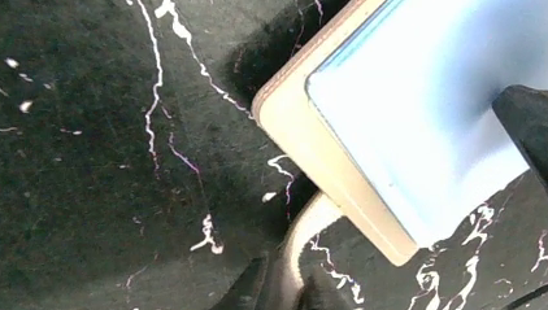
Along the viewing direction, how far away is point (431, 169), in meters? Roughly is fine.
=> Roughly 0.16 m from the viewpoint.
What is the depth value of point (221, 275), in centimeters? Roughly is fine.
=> I'd estimate 16 cm.
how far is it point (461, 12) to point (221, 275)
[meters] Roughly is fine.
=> It's about 0.10 m.
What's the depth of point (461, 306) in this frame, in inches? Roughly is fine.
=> Somewhere near 10 in.
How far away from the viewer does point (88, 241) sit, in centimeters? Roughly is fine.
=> The camera is 14 cm from point (88, 241).
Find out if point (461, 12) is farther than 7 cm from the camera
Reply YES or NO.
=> YES
